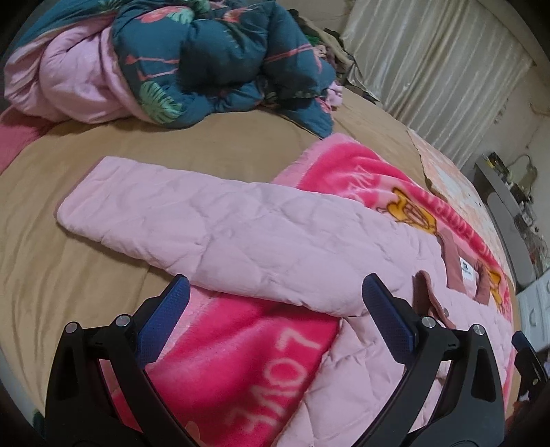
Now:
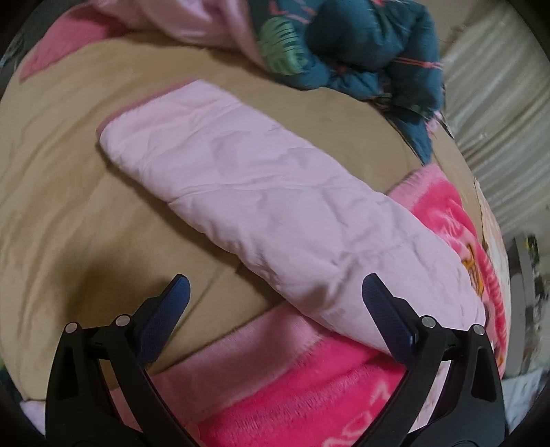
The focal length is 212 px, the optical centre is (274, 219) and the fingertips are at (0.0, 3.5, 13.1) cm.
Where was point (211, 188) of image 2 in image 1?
[116, 225]
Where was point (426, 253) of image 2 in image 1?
[299, 212]
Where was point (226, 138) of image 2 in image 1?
[123, 192]
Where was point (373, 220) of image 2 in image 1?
[233, 205]
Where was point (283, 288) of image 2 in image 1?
[170, 269]
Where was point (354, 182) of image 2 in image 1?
[226, 184]
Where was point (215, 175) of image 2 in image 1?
[119, 217]
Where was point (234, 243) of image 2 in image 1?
[134, 250]
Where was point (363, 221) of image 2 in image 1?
[223, 209]
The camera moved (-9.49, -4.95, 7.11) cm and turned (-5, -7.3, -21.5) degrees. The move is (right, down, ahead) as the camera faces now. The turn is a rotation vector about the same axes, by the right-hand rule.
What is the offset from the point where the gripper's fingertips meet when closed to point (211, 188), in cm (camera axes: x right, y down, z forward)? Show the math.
Match in image 1: (116, 225)
Lens distortion: too large to triangulate
Depth by eye ≈ 13.9 cm
Right of the camera ≈ -4.3 cm
Down from the camera ≈ -2.1 cm
Offset = (right, down, depth) - fingertips = (-4.3, -2.1, 13.9) - (0.0, 3.5, 13.1) = (-4.3, -5.6, 0.8) cm
Between the fingers? no
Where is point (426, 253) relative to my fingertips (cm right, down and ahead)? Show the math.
Match in image 1: (299, 212)
Lens distortion: too large to triangulate
Depth by eye ≈ 18.6 cm
Right of the camera ≈ 16.6 cm
Down from the camera ≈ 3.7 cm
Offset = (right, down, depth) - fingertips = (16.6, 3.7, 18.6) - (0.0, 3.5, 13.1) = (16.6, 0.2, 5.5) cm
Between the fingers? no
